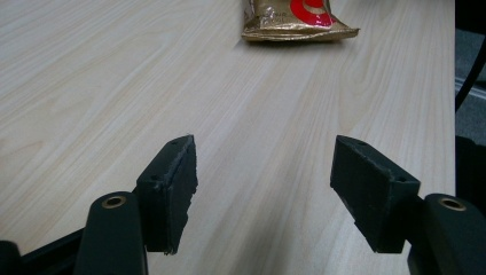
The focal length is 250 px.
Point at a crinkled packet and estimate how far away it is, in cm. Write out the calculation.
Location: (281, 20)
Edges: (244, 20), (339, 20)
Size in the image = 339 - 244 = 95 px
True size: about 8.0 cm
Depth = focal length * true size / size in the image = 250 * 8.0 / 95 = 21.1 cm
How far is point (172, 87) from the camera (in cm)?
18.2
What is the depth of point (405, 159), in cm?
15.4
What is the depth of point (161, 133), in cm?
15.9
